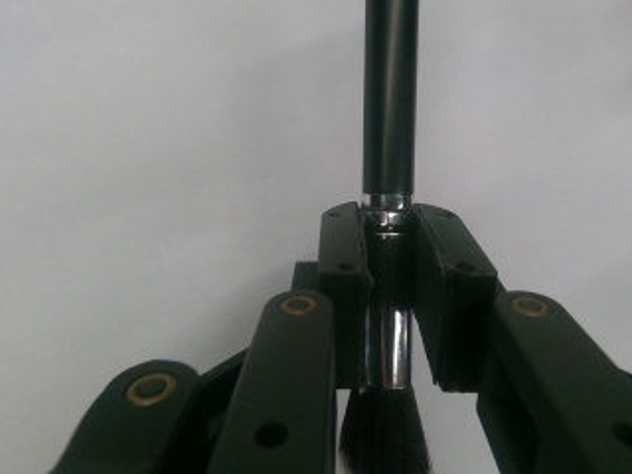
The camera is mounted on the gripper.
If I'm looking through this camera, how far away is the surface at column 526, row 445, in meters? 0.062m.
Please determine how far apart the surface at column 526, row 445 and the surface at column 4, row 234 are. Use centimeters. 14.8cm.
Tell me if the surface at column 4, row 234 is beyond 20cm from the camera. No.
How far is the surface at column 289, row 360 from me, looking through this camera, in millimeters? 62mm.
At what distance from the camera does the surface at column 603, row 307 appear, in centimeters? 17.0cm.
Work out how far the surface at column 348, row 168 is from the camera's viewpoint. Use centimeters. 15.2cm.
